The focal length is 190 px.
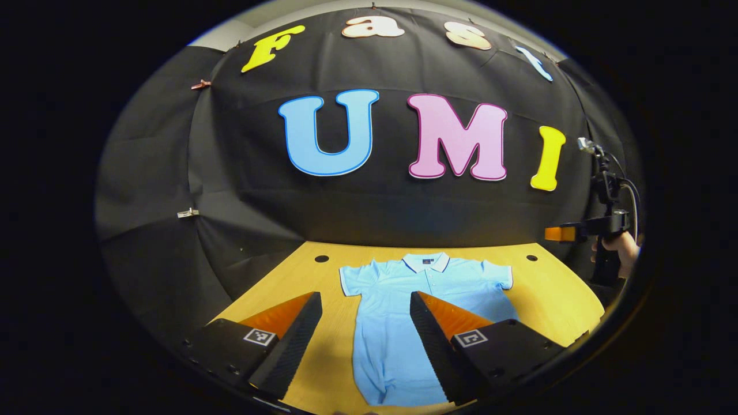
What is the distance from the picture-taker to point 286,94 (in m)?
0.47

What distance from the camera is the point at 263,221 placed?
66.8 cm

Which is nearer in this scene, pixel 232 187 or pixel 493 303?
pixel 493 303

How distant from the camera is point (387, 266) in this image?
575mm

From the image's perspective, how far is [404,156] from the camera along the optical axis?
526 mm

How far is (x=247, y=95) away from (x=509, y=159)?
3.341 ft

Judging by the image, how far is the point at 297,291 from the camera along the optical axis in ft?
1.45

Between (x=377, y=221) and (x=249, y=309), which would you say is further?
(x=377, y=221)

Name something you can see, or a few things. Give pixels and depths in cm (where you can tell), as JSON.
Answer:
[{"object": "light blue polo shirt", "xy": [398, 299], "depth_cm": 41.9}, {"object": "clip", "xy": [187, 212]}, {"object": "wooden table", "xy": [554, 293]}]

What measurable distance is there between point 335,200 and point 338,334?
0.46 m

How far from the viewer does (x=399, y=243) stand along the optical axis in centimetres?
68.1

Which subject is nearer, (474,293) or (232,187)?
(474,293)

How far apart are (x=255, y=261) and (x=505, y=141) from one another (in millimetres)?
1079

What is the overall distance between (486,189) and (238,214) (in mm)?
927

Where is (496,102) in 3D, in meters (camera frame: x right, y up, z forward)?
(0.412, 0.411, 0.408)

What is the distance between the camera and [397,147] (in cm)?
51.7

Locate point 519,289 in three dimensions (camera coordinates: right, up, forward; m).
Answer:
(0.435, -0.264, 0.374)

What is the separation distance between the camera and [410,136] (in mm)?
499
